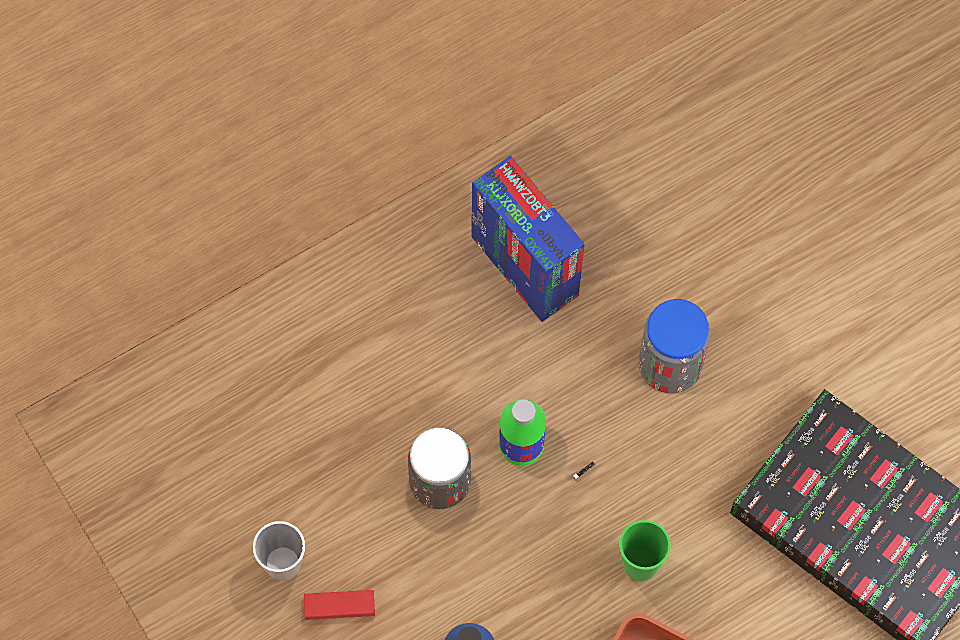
Prompt: What's the range from the camera to the box located at (526, 238), in centimetres? Roughly is fine.
Response: 365 cm

Prompt: Camera distance of the cup located at (644, 549), in centimetres? Roughly is fine.
Response: 371 cm

Prompt: Estimate how far from the lens the block located at (339, 604) is. (Unit: centimetres) Roughly is fine.
Response: 367 cm

